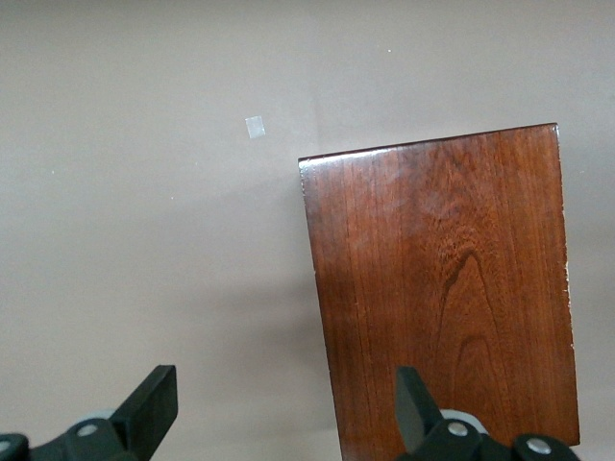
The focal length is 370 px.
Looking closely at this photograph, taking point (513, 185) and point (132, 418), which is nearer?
point (132, 418)

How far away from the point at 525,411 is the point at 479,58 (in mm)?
482

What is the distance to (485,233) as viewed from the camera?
0.37 metres

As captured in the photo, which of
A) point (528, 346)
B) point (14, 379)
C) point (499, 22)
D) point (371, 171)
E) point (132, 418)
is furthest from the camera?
point (14, 379)

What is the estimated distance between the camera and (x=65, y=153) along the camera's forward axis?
0.56m

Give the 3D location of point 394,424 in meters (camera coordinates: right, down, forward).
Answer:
(0.089, 0.200, 0.391)

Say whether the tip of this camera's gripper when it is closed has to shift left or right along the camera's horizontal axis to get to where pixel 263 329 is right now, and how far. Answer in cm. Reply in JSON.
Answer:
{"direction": "left", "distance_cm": 6.4}

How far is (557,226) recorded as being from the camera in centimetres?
37.2

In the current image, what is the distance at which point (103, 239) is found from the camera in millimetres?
573

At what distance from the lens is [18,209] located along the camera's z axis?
0.57 m

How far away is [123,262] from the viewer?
1.895 ft

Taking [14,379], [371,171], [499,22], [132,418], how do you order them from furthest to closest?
[14,379], [499,22], [371,171], [132,418]

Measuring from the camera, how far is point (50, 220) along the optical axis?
569 millimetres

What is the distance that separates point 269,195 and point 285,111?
0.13m

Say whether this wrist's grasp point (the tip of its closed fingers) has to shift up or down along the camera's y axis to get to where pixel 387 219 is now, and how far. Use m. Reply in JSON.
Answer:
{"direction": "up", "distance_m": 0.077}

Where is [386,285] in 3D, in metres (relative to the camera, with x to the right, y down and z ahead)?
(0.077, 0.051, 0.374)

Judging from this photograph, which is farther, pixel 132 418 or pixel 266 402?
pixel 266 402

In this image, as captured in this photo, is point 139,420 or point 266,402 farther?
point 266,402

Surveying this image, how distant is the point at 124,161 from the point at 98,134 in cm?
5.5

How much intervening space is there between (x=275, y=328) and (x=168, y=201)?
0.26 meters

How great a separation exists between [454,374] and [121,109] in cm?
57.1

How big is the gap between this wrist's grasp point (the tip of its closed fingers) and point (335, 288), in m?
0.21

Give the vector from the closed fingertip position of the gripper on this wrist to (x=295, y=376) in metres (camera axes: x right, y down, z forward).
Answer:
(-0.014, 0.166, 0.436)

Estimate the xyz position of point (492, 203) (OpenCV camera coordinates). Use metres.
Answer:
(0.181, -0.031, 0.369)

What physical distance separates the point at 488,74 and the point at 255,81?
35.1 cm

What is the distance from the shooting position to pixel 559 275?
0.38 m

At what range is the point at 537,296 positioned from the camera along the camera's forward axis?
0.38 metres
